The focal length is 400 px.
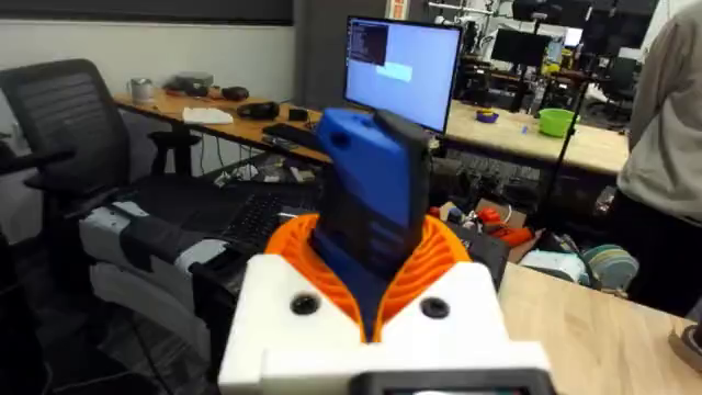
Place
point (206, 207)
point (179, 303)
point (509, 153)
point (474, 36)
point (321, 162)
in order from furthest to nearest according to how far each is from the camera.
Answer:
point (474, 36) → point (509, 153) → point (321, 162) → point (206, 207) → point (179, 303)

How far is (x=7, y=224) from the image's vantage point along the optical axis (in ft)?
6.409

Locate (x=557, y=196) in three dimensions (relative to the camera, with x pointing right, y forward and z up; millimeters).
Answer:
(1155, 2292, -32)

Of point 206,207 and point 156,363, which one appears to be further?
point 156,363

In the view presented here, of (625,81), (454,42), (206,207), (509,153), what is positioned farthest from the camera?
(625,81)

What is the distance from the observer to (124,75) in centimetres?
217.0

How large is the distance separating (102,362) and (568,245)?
5.580ft

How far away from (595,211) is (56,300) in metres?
2.742

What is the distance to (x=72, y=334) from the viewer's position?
1.667 metres

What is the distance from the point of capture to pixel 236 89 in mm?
2143

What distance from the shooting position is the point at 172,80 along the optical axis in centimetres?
231.5

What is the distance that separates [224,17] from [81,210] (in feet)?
8.245

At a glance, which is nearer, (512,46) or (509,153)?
(509,153)

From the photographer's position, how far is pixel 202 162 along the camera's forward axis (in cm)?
295.1

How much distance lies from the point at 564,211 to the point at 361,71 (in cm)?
128.0

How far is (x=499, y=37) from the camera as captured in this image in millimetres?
4739

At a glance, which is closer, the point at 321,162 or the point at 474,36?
the point at 321,162

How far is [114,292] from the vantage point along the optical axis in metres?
0.481

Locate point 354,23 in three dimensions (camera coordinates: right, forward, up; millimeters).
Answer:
(-4, 1636, 686)

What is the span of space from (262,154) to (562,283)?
3050 millimetres

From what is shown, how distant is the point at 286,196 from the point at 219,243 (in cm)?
55.6

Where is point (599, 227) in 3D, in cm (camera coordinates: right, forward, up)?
(117.7, 193.4, -17.6)

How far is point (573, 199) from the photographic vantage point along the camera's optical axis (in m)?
2.275
